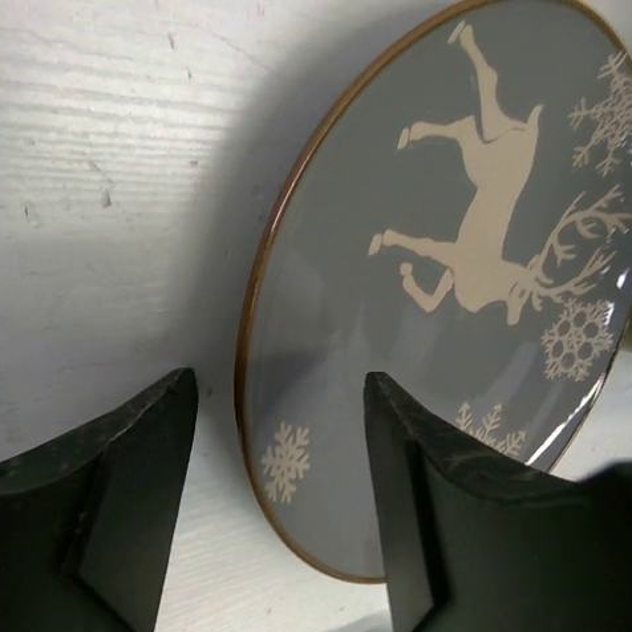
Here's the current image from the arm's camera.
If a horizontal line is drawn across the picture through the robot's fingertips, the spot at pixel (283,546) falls below it.
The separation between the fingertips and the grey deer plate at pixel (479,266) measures 10.2 centimetres.
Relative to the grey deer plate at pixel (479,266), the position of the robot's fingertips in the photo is lower.
